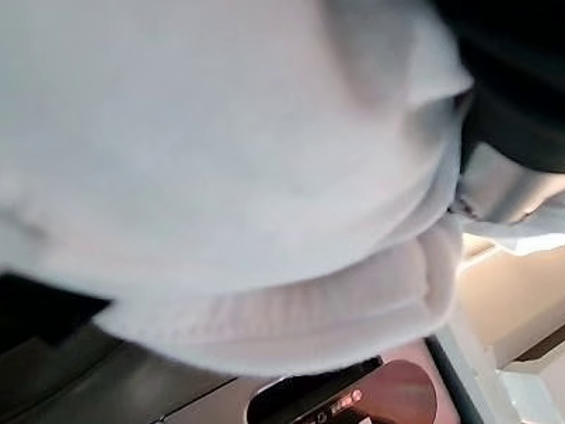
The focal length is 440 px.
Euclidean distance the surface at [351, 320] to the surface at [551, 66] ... 60 millimeters
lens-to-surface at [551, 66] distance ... 64 millimeters
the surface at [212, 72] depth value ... 83 millimeters
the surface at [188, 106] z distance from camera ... 80 millimeters
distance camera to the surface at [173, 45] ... 77 millimeters
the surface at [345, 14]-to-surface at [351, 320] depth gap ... 24 millimeters
